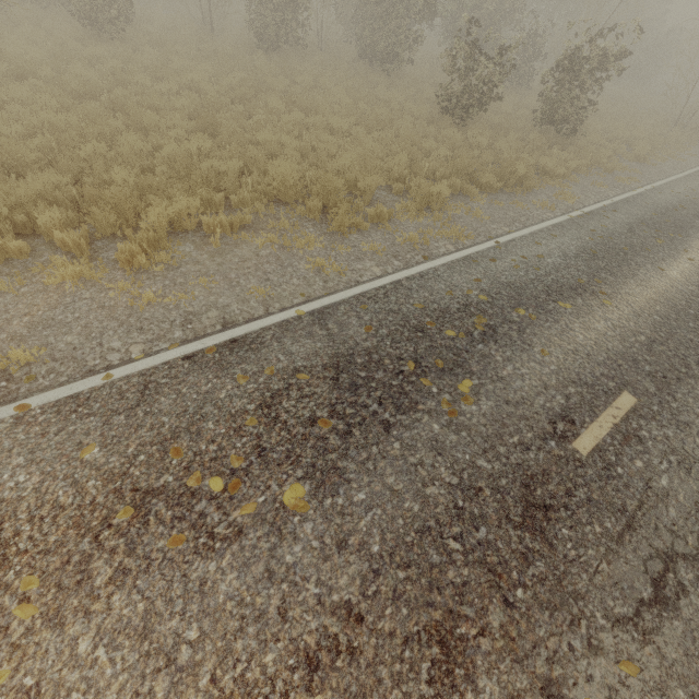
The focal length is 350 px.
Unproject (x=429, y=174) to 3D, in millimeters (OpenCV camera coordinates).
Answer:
(2241, -4894, 9758)

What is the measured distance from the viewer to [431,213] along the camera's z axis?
8297mm

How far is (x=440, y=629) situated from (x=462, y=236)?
23.2 feet

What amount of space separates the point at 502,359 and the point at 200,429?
395 centimetres

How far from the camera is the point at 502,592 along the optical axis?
295cm

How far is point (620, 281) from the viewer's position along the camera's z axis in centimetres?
687

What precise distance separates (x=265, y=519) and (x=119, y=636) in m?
1.19

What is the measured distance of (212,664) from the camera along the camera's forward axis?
94.7 inches

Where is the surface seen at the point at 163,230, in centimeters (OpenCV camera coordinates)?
(-311, -198, 584)

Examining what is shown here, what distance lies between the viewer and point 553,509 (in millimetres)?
3504

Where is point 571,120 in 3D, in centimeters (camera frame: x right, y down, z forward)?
(855, -880, 1345)

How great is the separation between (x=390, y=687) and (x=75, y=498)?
2.91m

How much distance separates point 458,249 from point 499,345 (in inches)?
115

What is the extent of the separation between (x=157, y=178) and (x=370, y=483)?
7.34 metres

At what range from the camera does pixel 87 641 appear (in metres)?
2.40

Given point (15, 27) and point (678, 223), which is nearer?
point (678, 223)

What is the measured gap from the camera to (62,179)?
6.61 m

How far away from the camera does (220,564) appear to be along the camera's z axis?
9.20ft

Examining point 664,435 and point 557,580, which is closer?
point 557,580

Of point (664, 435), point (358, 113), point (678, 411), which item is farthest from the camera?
point (358, 113)

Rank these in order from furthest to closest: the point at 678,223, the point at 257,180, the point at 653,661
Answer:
1. the point at 678,223
2. the point at 257,180
3. the point at 653,661

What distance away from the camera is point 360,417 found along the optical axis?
3.93 meters

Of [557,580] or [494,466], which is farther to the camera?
[494,466]
